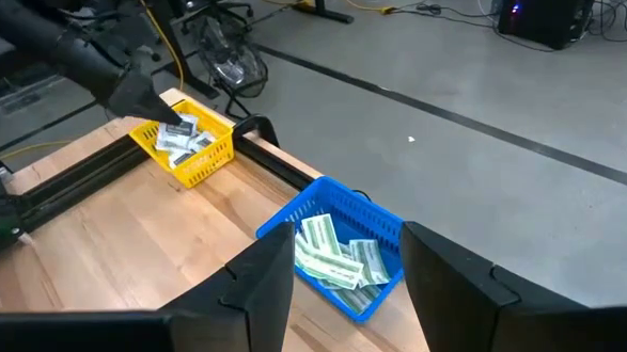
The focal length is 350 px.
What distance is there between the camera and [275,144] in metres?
0.620

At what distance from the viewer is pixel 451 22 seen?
270.6 centimetres

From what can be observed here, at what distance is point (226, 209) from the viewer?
1.618 feet

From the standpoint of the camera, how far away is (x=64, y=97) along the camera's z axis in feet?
9.168

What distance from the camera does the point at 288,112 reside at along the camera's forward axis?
2.151 m

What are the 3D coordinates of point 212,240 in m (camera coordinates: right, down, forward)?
(-0.134, 0.085, 0.459)

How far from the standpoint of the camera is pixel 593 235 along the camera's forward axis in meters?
1.294

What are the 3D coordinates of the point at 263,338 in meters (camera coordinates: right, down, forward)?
(-0.010, 0.033, 0.070)

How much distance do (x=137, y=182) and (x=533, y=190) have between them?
60.93 inches

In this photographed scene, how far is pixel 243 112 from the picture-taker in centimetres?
217.7

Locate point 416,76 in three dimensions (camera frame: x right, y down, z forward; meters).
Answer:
(0.671, -0.653, 2.244)

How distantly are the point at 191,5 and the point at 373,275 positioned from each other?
11.867ft

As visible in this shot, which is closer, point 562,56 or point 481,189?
point 481,189

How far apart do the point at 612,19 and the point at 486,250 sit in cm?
223.2

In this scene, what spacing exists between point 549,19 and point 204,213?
2.596 meters

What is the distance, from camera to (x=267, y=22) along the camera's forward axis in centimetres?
322.7

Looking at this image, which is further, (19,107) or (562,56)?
(19,107)

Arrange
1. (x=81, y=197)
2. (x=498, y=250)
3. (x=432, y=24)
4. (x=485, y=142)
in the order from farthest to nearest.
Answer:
(x=432, y=24) > (x=485, y=142) > (x=498, y=250) > (x=81, y=197)

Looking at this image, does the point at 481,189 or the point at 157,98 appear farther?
the point at 481,189

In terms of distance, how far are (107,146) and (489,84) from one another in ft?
6.873

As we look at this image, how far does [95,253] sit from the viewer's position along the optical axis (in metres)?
0.472

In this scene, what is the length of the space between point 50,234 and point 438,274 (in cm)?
60.2

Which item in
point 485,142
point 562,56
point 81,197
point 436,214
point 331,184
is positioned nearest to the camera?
point 331,184
